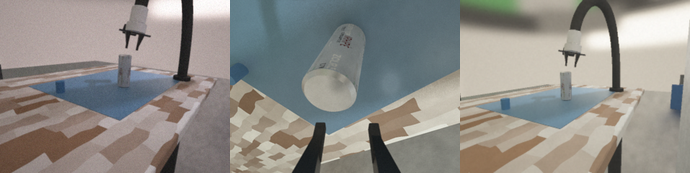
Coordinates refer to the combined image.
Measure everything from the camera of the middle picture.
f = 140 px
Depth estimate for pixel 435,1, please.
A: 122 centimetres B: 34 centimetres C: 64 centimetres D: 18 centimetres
D: 18 centimetres

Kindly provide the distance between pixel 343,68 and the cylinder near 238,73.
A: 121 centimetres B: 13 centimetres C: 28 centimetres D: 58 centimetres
C: 28 centimetres

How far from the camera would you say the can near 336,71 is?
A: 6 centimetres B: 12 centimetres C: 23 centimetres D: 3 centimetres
B: 12 centimetres

